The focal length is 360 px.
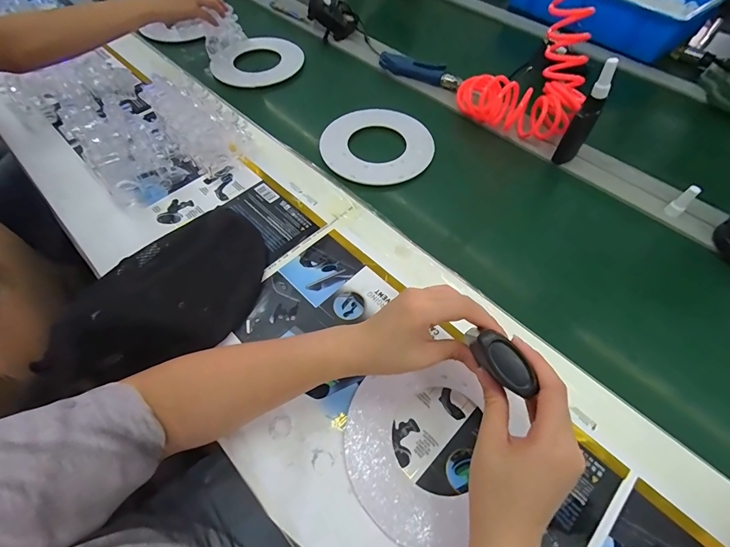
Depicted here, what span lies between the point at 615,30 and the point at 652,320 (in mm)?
640

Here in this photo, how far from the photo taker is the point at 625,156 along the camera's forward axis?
0.858 m

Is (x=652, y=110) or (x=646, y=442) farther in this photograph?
(x=652, y=110)

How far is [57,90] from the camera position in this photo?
662 mm

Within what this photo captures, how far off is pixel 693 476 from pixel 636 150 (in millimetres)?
751

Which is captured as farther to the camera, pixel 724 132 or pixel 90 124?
pixel 724 132

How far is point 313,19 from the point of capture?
0.823 meters

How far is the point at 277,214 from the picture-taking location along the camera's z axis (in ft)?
1.797

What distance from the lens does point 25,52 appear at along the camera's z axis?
1.795ft

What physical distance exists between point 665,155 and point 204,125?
3.126 feet

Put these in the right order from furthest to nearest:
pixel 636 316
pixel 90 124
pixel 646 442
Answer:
pixel 636 316 → pixel 90 124 → pixel 646 442

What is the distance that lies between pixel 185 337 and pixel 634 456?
49.9 centimetres

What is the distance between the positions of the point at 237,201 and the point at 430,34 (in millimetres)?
1511

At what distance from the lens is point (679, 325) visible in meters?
0.576

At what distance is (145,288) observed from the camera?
39.2 cm

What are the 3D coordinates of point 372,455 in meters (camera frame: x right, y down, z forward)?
(0.008, 0.185, 0.368)

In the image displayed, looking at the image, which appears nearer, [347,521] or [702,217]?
[347,521]

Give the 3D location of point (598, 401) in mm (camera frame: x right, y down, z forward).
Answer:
(259, 142, 402)

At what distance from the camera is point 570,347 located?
68.3 cm

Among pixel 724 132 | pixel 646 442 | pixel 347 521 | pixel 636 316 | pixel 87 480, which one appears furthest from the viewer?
pixel 724 132

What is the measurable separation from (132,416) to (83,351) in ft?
0.400

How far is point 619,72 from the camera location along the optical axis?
79.3 centimetres

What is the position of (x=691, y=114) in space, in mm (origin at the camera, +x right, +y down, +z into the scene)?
(688, -336, 764)
